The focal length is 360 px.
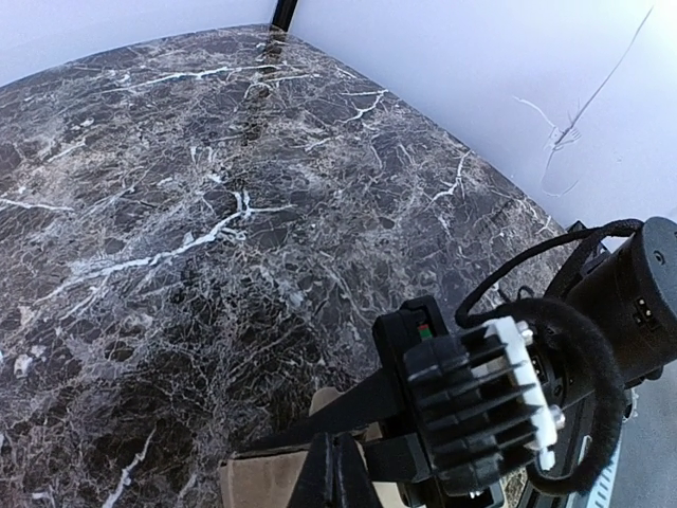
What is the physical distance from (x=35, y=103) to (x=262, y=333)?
0.38 m

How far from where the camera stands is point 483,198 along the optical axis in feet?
1.49

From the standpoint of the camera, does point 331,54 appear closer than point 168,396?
No

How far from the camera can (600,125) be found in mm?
451

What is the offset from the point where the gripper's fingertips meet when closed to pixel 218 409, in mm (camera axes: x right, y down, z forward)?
(-70, 39, 109)

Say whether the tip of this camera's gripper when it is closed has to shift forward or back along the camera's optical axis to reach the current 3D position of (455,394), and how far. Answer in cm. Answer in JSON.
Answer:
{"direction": "back", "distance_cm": 2.8}

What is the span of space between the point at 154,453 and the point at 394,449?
0.14 metres

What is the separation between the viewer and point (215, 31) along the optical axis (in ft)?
1.73

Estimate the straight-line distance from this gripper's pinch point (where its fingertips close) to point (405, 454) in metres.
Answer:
0.04

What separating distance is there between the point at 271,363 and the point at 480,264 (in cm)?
25.1

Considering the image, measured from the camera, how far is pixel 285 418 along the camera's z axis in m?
0.21

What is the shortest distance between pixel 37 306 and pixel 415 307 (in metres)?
0.24

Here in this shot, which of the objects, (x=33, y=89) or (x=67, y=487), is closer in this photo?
(x=67, y=487)

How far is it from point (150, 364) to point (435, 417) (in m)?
0.19

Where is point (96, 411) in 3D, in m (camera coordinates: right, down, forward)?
(-0.138, 0.092, 0.171)

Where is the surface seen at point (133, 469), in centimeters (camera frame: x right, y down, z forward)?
(-11.1, 12.1, 16.1)

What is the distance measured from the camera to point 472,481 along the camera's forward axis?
0.06m

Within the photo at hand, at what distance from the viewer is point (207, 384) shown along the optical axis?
8.19 inches

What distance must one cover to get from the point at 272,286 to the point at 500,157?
51.7 cm

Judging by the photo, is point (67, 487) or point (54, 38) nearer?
point (67, 487)

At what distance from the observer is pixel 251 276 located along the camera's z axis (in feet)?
0.88

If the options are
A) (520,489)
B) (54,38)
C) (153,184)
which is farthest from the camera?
(54,38)

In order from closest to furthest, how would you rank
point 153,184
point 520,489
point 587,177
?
1. point 520,489
2. point 153,184
3. point 587,177

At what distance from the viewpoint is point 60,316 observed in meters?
0.19

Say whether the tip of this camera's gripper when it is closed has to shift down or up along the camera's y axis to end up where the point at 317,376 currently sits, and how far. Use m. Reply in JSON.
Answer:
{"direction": "down", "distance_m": 0.027}

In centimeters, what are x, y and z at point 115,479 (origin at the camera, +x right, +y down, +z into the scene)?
(-12.0, 12.6, 15.3)

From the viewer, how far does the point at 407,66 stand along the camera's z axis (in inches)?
23.67
